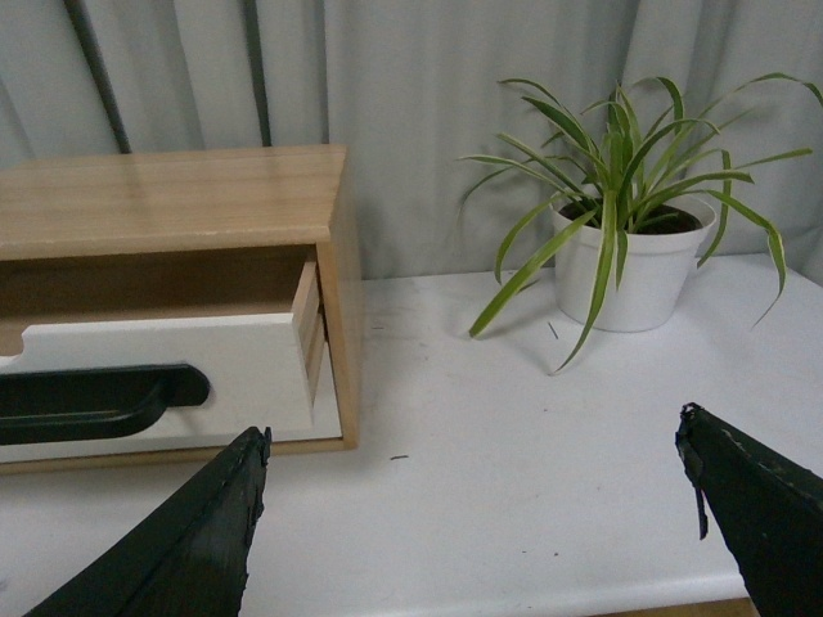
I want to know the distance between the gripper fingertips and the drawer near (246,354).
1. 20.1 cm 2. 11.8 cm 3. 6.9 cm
1
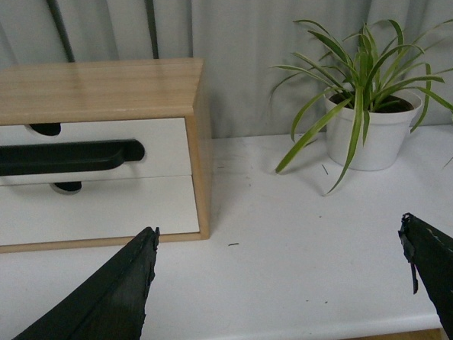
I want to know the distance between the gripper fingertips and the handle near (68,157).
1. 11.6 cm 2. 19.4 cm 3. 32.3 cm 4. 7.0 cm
3
